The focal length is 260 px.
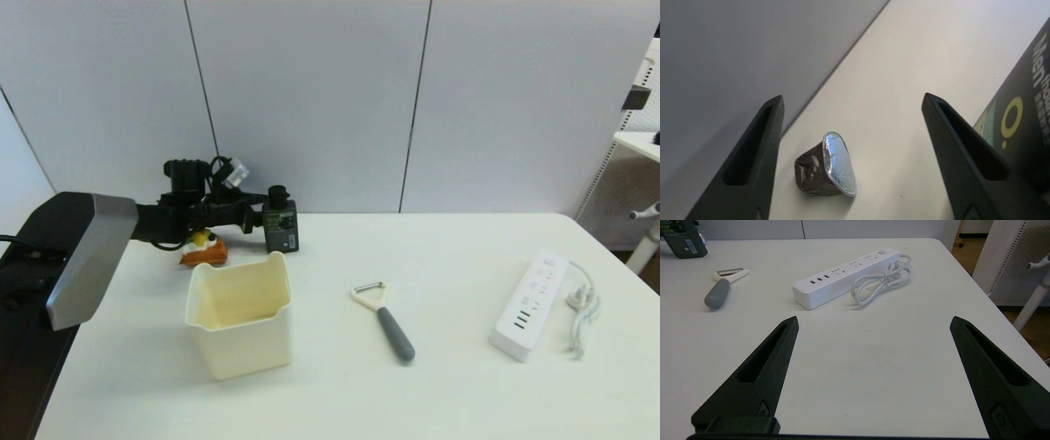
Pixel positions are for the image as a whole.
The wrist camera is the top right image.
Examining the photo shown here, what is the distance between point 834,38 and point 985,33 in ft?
0.483

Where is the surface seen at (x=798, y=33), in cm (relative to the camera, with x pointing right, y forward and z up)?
(-3.6, 15.8, 4.7)

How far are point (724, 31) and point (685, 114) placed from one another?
0.039 meters

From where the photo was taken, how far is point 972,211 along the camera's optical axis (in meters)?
0.079

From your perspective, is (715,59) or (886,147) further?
(886,147)

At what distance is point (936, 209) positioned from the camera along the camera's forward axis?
5.95 inches

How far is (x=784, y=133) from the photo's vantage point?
0.603 feet

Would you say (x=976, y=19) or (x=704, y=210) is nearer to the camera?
(x=704, y=210)

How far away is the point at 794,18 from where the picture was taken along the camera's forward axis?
0.149m

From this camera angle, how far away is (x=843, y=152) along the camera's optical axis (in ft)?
0.529

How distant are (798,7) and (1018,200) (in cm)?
13.8

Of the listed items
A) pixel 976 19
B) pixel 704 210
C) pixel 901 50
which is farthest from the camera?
pixel 976 19

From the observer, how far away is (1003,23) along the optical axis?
26.1cm

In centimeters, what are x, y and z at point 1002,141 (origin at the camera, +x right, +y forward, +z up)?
(5.6, 10.1, -1.2)

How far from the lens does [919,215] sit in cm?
14.9

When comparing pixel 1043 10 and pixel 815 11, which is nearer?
pixel 815 11

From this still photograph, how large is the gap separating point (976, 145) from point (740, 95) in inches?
4.39

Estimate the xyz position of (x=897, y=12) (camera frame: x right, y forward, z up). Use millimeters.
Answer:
(44, 277, 103)

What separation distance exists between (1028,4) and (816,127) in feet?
0.849

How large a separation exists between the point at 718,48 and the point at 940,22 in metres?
0.222

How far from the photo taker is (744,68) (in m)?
0.127

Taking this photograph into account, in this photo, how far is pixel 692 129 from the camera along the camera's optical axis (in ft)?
0.359

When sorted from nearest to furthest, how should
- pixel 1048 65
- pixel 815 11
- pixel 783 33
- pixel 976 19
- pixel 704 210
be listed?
1. pixel 704 210
2. pixel 1048 65
3. pixel 783 33
4. pixel 815 11
5. pixel 976 19
